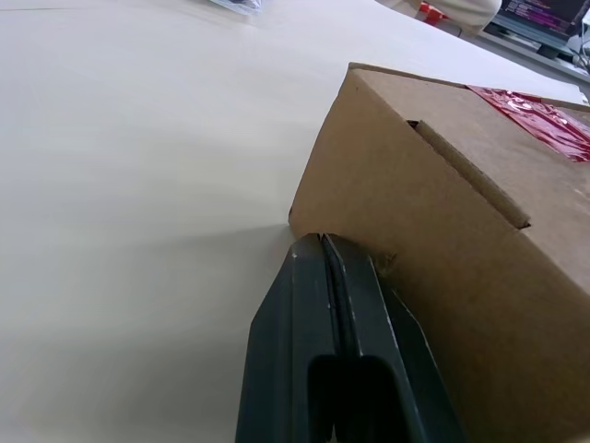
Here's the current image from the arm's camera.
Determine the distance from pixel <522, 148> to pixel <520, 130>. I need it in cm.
2.2
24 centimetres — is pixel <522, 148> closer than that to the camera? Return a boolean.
True
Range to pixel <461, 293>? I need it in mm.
67
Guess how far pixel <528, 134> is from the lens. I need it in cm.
11.5
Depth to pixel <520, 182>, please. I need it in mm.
73
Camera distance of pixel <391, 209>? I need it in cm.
8.3
